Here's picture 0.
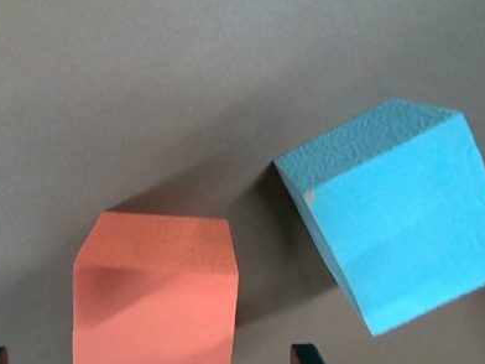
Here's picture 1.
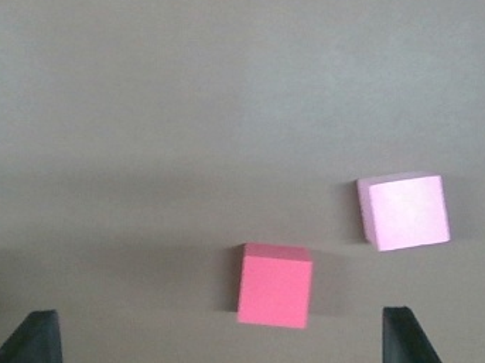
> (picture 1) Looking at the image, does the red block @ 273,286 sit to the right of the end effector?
yes
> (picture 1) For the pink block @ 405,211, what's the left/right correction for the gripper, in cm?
14.2 right
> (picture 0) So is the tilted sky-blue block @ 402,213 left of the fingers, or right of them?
right
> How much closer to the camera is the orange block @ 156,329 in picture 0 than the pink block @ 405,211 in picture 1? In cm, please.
30.7
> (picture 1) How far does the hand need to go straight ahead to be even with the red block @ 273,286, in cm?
30.2
